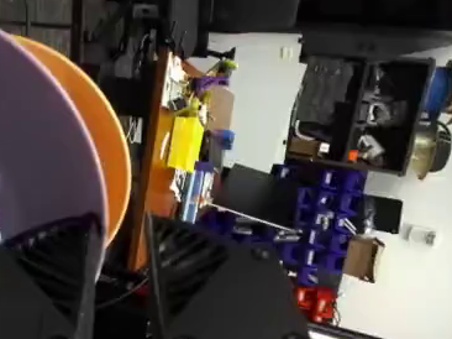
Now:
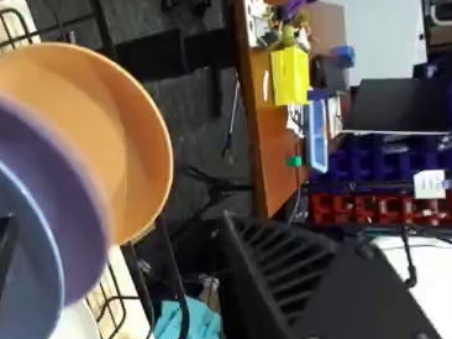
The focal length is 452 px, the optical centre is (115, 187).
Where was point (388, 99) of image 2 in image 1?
[251, 187]
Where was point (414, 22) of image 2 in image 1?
[281, 129]
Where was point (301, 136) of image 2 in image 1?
[179, 200]
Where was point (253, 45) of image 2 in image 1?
[164, 104]
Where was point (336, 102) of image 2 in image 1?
[211, 176]
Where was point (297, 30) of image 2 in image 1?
[200, 104]
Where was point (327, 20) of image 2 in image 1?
[222, 103]
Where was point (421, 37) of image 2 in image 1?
[284, 142]
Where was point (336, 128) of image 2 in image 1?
[205, 199]
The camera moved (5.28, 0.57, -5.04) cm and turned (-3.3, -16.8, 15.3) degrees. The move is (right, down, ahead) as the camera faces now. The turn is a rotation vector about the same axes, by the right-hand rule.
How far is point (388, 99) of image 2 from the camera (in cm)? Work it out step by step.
In image 1: (251, 187)
Lens distortion: small
Corrected for the turn = (251, 187) rotated by (3.3, 16.8, -15.3) degrees = (404, 98)
Shift in x = 404 − 388 = 16 px
Pixels from centre = 404 − 115 = 289 px
Depth = (focal length × move right − pixels from centre × move ahead) / shift = (452 × 5.28 − 289 × (-5.04)) / 16 = (2386.56 − (-1456.56)) / 16 = 3843.12 / 16 = 240.2 cm
